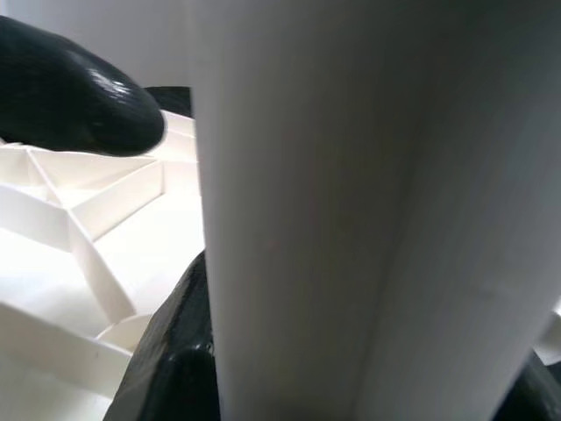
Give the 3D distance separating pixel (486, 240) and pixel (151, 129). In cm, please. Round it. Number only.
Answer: 8
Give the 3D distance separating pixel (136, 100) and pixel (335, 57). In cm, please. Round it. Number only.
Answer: 6
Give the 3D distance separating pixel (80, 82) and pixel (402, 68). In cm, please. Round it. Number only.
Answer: 8
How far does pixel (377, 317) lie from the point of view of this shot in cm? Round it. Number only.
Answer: 6
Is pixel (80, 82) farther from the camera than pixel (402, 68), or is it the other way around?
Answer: pixel (80, 82)
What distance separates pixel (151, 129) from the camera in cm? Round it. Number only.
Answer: 9
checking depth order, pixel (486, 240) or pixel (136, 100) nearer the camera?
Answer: pixel (486, 240)
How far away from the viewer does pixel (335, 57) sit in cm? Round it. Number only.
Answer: 4
